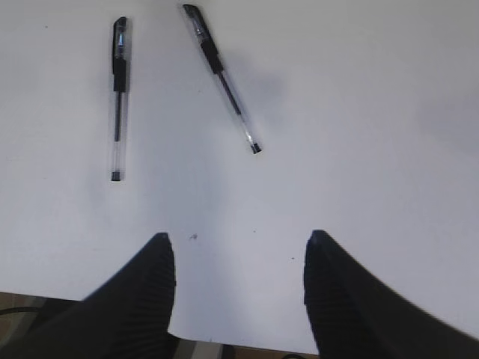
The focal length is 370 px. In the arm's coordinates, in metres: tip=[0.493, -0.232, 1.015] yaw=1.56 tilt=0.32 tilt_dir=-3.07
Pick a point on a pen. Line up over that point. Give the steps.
Pen: at (120, 39)
Spot straight below the gripper: (239, 165)
Error right in the image ≈ -0.107 m
Error up in the image ≈ 0.116 m
Image right, in the arm's axes = (cos(yaw), sin(yaw)) = (cos(1.56), sin(1.56)) = (0.011, 1.000)
Image up, in the arm's axes = (-sin(yaw), cos(yaw)) = (-1.000, 0.011)
Move = error right · image right + error up · image up = -0.107 · (0.011, 1.000) + 0.116 · (-1.000, 0.011) = (-0.117, -0.106) m
Target = tip + move = (0.493, -0.232) + (-0.117, -0.106) = (0.376, -0.338) m
Length of the move = √((-0.117)² + (-0.106)²) = 0.158 m
Lined up before moving (within 0.02 m)? 0.158 ≥ 0.02, so no
